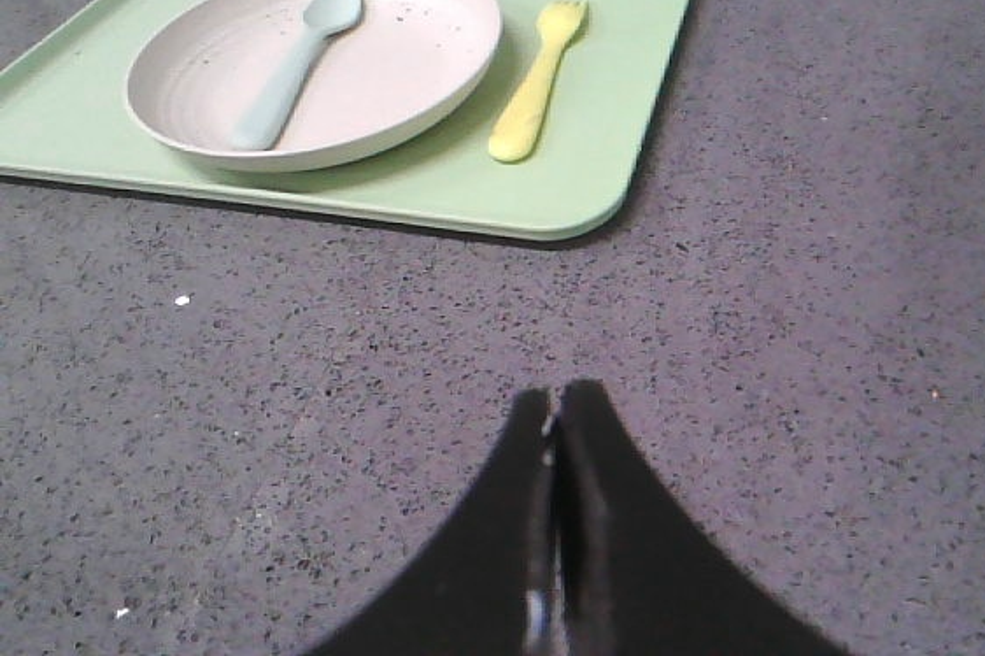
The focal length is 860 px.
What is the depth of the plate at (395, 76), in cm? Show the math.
Physical size ≈ 19.1 cm
Opposite edges: (127, 108), (500, 25)
Apparent size = √((500 - 127)² + (108 - 25)²) = 382 px
Depth = focal length · physical size / apparent size = 860 · 19.1 / 382 = 43.0 cm
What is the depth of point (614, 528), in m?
0.078
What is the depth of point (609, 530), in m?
0.078
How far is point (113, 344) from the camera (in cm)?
35.0
